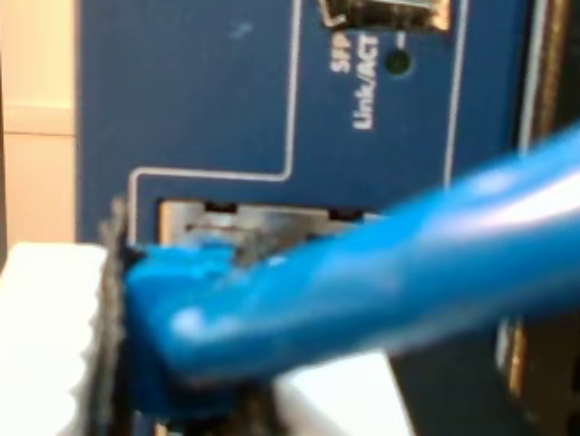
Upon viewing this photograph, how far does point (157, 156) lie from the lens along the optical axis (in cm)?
12.1

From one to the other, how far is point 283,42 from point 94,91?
2.2 centimetres

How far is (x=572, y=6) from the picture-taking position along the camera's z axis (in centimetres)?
10.4

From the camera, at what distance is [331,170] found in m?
0.119

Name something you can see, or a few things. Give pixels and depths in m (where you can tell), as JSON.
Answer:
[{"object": "blue network switch", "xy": [216, 42], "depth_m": 0.117}, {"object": "bright-blue cable", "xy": [478, 245]}]

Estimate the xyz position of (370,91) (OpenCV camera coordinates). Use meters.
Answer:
(0.009, -0.014, 0.117)

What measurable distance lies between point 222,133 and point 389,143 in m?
0.019

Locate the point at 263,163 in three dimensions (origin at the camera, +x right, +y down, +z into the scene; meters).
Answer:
(-0.003, -0.006, 0.120)

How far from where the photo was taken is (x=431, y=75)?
4.54 inches

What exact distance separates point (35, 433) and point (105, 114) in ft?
0.170

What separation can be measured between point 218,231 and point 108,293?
2.6cm

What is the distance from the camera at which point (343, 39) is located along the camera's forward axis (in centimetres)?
11.6

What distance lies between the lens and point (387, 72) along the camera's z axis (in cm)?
11.6

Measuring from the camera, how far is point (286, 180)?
12.0cm

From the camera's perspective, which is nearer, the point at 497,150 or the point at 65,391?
the point at 65,391

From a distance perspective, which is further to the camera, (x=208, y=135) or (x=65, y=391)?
(x=208, y=135)

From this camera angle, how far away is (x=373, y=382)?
87 millimetres

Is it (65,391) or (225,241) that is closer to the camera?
(65,391)
